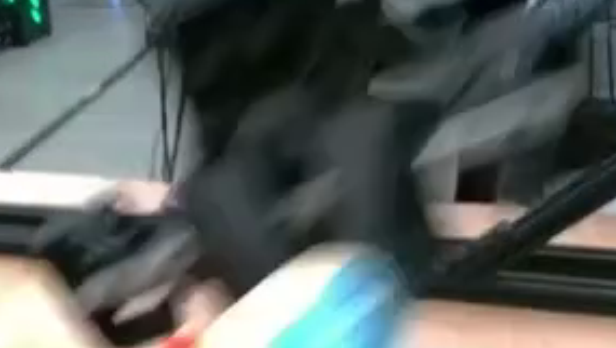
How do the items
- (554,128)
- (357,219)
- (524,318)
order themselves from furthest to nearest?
(524,318) → (554,128) → (357,219)

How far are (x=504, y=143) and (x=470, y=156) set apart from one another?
0.035ft

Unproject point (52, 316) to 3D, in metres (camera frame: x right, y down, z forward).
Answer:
(-0.202, 0.112, 0.524)

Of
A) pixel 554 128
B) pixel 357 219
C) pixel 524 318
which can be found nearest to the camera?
pixel 357 219

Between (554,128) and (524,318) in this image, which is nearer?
(554,128)

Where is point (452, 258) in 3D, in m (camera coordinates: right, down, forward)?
(0.110, 0.067, 0.566)

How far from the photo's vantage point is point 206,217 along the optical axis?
0.212 m

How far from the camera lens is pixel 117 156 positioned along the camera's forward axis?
9.646 ft

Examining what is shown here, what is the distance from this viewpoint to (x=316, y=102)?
0.752 feet

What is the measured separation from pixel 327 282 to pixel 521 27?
0.105 meters

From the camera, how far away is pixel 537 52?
0.233 metres

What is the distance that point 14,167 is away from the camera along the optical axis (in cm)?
282.6

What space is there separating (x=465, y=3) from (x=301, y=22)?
86.2 cm

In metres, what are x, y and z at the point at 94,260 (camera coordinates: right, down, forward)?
(-0.073, 0.029, 0.231)

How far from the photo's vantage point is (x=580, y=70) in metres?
0.231

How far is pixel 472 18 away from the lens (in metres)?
1.068

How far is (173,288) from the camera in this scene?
237 millimetres

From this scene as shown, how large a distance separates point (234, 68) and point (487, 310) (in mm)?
395

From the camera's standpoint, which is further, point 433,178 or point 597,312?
point 597,312

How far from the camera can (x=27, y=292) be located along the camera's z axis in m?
0.554

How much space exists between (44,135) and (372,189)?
3.210m

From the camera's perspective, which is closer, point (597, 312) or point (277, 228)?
point (277, 228)

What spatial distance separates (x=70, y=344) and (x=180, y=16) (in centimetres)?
35.7
